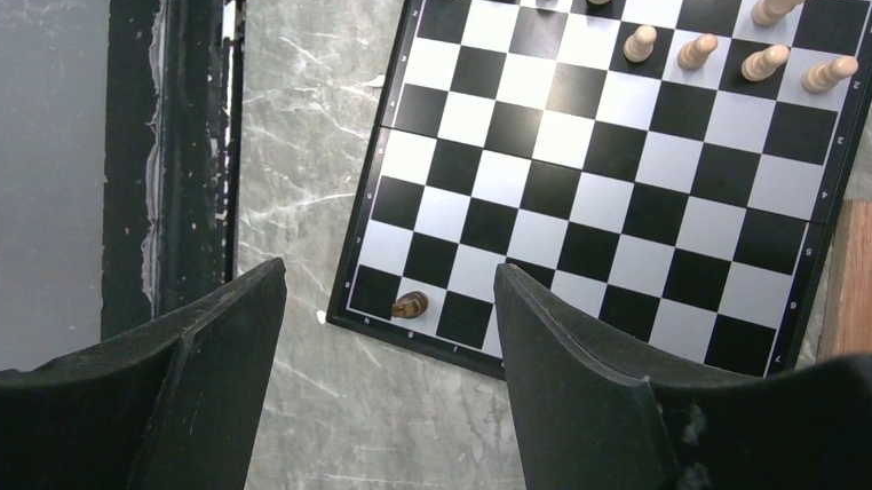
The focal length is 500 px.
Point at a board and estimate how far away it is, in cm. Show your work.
Location: (637, 178)
Endpoints: (380, 101), (836, 216)
Size in the image = √((836 − 380)² + (216 − 101)²) = 470 px
Actual size ≈ 28.0 cm
Distance = focal length × actual size ÷ size in the image = 500 × 28.0 ÷ 470 = 29.8 cm
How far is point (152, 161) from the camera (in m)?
0.40
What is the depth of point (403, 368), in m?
0.35
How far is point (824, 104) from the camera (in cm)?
27.9
